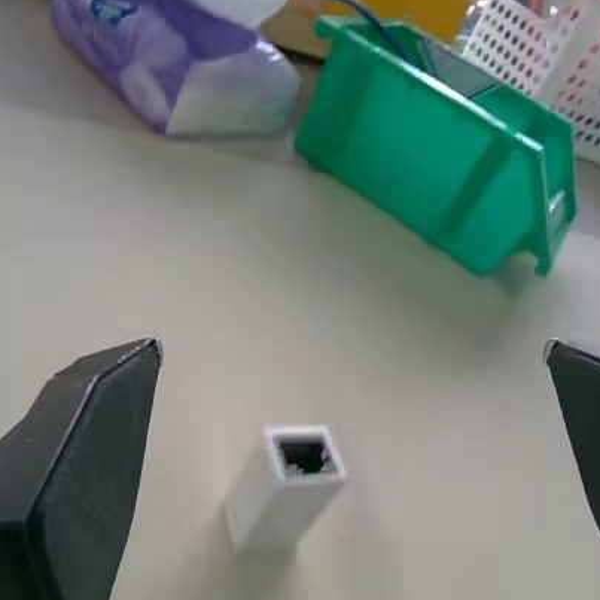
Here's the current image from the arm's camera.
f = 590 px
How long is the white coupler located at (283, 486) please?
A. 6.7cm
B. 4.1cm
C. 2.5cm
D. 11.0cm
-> B
